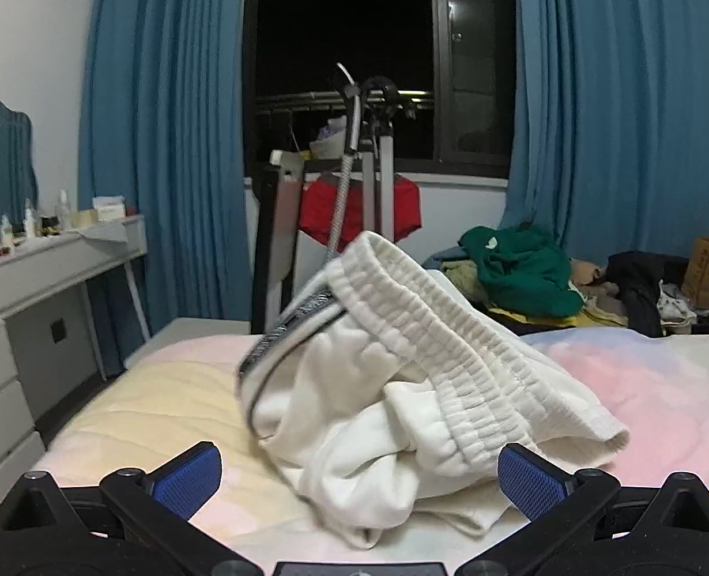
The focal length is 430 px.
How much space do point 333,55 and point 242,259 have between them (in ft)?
3.903

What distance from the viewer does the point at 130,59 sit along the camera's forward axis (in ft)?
5.911

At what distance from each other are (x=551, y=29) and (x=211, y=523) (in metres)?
1.985

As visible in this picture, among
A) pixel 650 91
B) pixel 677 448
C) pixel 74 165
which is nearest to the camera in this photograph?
pixel 677 448

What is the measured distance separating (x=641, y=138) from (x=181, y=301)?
90.58 inches

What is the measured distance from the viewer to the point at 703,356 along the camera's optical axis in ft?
1.868

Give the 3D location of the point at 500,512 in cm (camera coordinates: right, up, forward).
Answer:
(12.2, -18.4, 31.0)

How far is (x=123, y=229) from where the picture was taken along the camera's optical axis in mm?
1688

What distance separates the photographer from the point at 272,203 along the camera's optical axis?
3.803 feet

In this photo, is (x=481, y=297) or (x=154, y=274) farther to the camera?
(x=154, y=274)

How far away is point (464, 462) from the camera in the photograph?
27.2 cm

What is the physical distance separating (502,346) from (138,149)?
2064 millimetres

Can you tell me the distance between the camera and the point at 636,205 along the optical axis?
5.260 ft

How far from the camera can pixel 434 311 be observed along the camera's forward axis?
1.049 feet

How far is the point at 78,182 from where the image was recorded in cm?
187.6

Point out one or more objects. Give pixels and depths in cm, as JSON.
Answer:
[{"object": "ribbed elastic waistband", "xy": [449, 340], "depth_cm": 31.4}, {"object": "vanity desk", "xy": [11, 300], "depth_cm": 103.6}, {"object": "pastel bed", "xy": [703, 403], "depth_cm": 44.6}]

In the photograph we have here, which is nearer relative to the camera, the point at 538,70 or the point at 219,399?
the point at 219,399

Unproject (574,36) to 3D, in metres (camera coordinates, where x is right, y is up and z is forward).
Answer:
(0.909, 1.105, 1.438)
